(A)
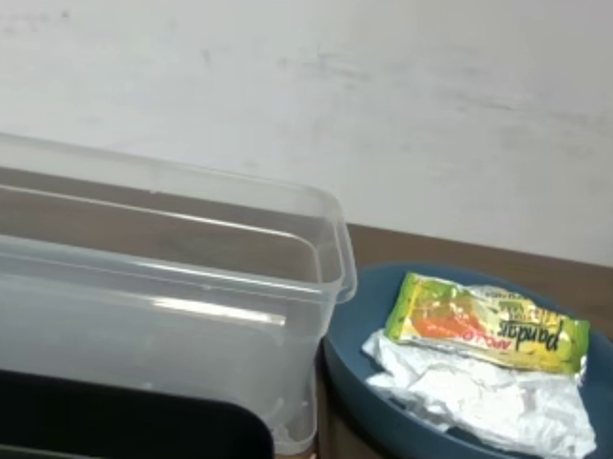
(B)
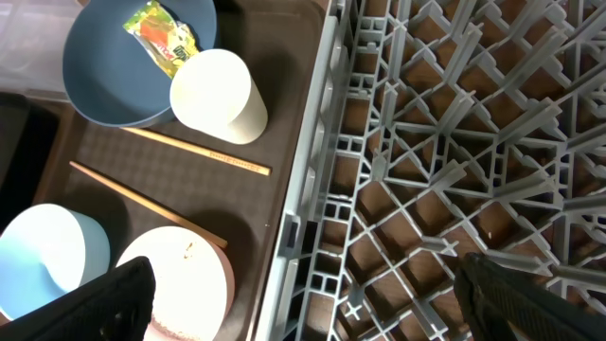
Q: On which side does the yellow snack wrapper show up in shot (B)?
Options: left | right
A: left
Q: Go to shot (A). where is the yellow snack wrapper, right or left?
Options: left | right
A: right
